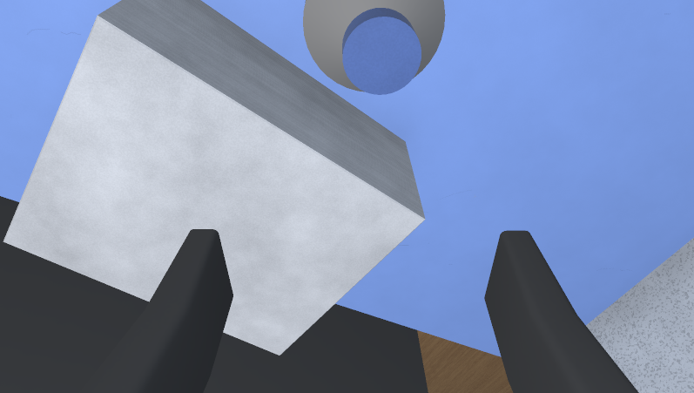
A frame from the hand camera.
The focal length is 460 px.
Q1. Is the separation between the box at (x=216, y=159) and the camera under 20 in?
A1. Yes.

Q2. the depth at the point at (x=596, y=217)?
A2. 16.1 in.

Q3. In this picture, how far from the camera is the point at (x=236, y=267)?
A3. 11.7 in.

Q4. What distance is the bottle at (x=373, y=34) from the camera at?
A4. 6.6 in.

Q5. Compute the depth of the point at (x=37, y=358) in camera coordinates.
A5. 20.0 in.

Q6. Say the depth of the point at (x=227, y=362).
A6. 24.0 in.

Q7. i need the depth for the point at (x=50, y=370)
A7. 19.9 in.

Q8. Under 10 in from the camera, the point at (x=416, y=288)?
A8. No.

